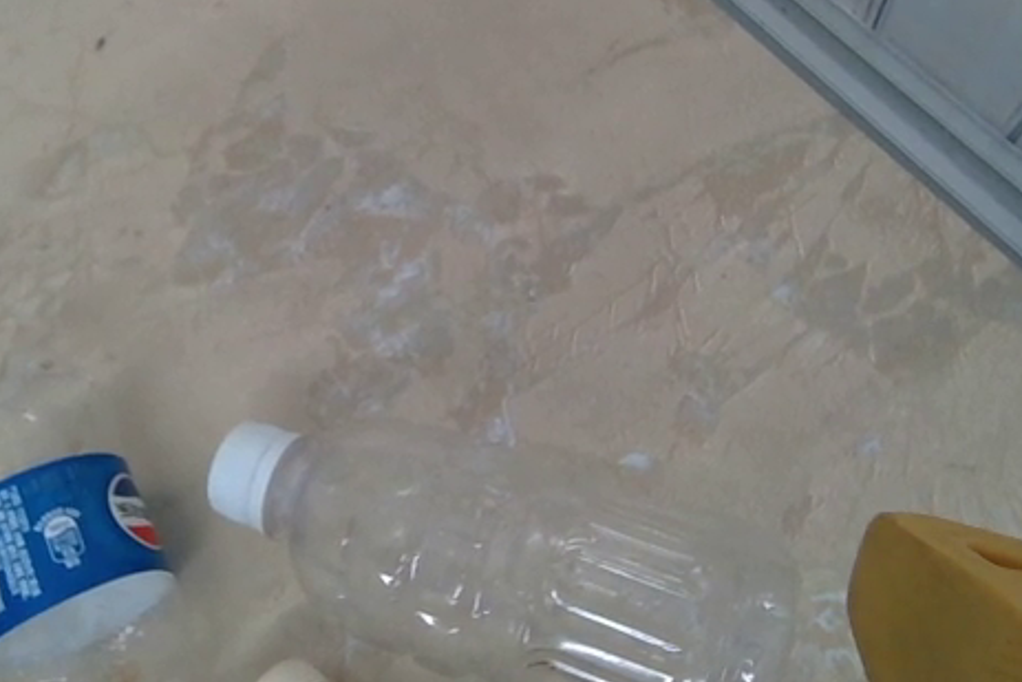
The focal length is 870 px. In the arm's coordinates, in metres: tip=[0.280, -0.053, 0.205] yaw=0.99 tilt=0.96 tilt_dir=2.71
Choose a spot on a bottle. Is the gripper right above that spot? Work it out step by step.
Bottle: at (612, 614)
Going straight down, the gripper lands at: (532, 628)
Offset right in the picture ≈ 0.019 m
Offset up in the picture ≈ 0.003 m
Picture right, in the arm's axes = (cos(yaw), sin(yaw)) = (cos(0.99), sin(0.99)) = (0.549, 0.836)
Picture up, in the arm's axes = (-sin(yaw), cos(yaw)) = (-0.836, 0.549)
Move = offset right × picture right + offset up × picture up = 0.019 × (0.549, 0.836) + 0.003 × (-0.836, 0.549) = (0.008, 0.018) m
Goal = tip + move = (0.280, -0.053) + (0.008, 0.018) = (0.288, -0.035) m
Distance to move = √(0.008² + 0.018²) = 0.01970 m
Lined up (within 0.02 m)? 0.01970 < 0.02, so yes
